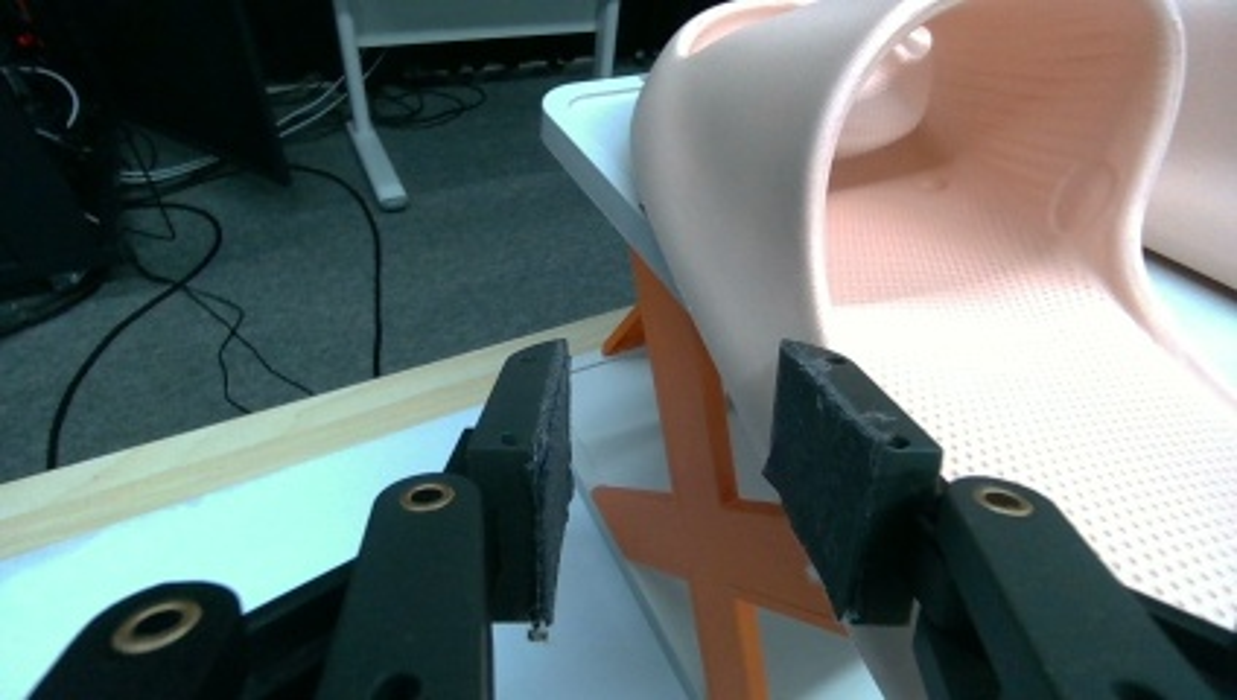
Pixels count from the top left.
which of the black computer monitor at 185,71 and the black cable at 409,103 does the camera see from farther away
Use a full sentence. Of the black computer monitor at 185,71 and the black cable at 409,103, the camera is farther from the black cable.
